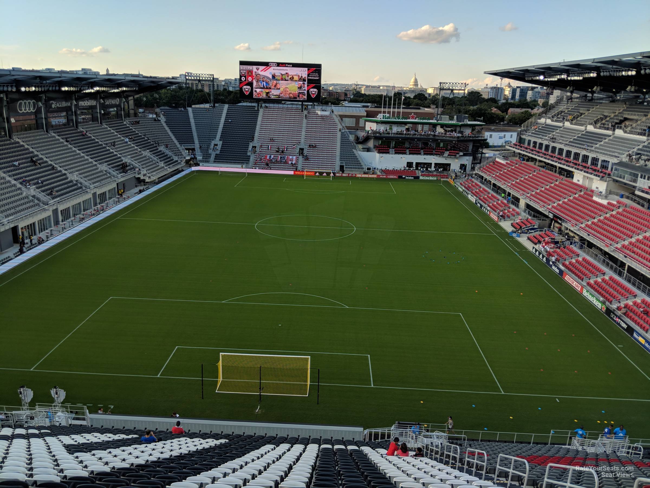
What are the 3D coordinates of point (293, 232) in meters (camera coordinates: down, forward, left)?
(-0.92, 38.34, 2.55)

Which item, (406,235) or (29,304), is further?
(406,235)

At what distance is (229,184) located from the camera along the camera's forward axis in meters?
56.8

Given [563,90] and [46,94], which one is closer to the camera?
[46,94]

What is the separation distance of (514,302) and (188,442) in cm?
2044

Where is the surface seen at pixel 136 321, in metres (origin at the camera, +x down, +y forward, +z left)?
(3.78, 22.97, 9.18)

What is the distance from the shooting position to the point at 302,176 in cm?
6431

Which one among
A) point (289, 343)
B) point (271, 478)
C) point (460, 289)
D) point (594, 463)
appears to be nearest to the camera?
point (271, 478)

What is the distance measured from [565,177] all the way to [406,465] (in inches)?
1743

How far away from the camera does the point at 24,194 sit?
36.4 meters

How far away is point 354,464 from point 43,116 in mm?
51878

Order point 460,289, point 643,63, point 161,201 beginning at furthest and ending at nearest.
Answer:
point 161,201
point 643,63
point 460,289

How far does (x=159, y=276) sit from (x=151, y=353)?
9118 millimetres

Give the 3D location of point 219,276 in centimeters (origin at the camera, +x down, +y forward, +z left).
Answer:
(197, 2886, 646)

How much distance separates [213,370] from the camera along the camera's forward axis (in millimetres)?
19422

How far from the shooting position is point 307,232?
38625 mm

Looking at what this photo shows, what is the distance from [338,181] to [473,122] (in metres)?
23.1

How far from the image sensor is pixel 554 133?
5306 centimetres

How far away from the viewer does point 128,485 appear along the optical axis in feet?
19.6

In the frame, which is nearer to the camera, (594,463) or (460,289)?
(594,463)

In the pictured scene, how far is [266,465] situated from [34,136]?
48513mm

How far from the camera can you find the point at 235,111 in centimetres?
7869

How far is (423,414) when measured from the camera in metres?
17.3
